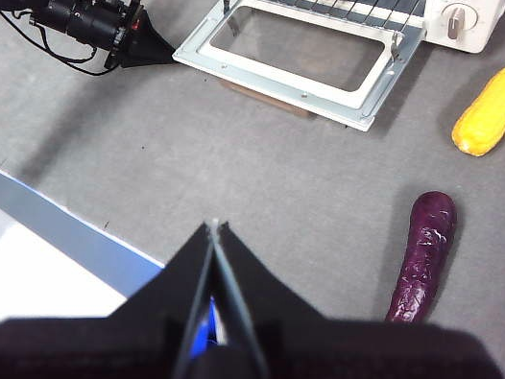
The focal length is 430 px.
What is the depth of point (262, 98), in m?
0.60
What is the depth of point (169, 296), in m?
0.09
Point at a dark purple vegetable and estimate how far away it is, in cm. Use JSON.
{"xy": [434, 214], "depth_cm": 42.1}
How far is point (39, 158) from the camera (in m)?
0.64
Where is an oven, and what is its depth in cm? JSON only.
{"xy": [293, 58], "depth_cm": 62.0}
